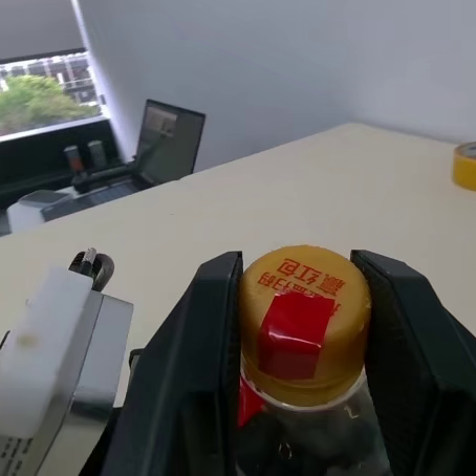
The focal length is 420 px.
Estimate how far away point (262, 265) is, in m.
0.088
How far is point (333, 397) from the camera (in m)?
0.083
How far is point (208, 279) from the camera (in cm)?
7.6
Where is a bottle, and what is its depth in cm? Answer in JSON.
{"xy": [305, 358], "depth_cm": 7.5}
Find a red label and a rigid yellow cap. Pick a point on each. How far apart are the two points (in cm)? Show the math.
Red label: at (296, 321), depth ≈ 7.6 cm
Rigid yellow cap: at (305, 302), depth ≈ 7.9 cm
Difference across the image ≈ 0.4 cm
Depth difference = 7.9 - 7.6 = 0.3 cm
Straight-line distance = sqrt(difference across the image^2 + depth difference^2) = sqrt(0.4^2 + 0.3^2) = 0.5 cm
